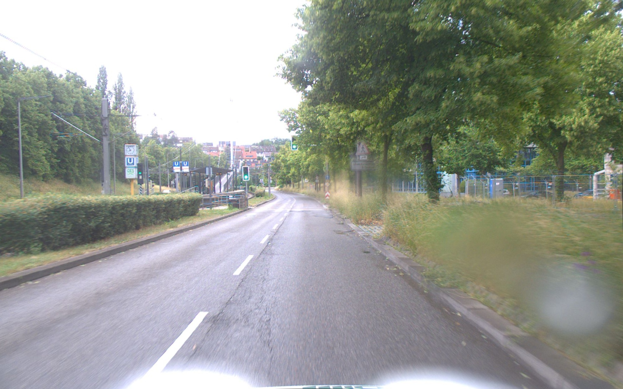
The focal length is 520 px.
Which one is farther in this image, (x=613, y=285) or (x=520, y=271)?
(x=520, y=271)

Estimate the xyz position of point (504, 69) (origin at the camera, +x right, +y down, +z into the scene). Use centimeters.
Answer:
(424, -263, 1183)

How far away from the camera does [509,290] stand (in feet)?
20.8

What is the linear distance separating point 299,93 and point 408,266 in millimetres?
6096

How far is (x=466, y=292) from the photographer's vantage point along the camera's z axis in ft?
24.3

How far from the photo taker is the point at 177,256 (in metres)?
12.3

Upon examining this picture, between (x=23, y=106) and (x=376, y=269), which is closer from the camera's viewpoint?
(x=376, y=269)

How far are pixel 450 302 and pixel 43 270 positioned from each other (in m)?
6.96

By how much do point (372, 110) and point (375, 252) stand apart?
628cm

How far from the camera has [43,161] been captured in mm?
62207

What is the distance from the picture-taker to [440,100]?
12503 mm

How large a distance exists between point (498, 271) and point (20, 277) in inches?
289

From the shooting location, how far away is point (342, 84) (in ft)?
46.8

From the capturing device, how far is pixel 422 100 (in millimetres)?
12827

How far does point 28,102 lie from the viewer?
6240 centimetres

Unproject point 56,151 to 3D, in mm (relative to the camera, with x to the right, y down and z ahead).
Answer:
(-36571, -5376, 73670)

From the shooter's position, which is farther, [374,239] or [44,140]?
[44,140]

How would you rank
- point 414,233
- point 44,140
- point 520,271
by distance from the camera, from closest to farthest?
point 520,271 < point 414,233 < point 44,140

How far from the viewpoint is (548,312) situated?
506cm

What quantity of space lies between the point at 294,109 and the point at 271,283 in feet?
94.3

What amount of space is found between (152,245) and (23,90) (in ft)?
183

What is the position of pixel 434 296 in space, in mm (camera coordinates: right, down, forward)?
(1780, 1505, 7873)

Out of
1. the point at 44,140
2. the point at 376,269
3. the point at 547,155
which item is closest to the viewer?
the point at 376,269
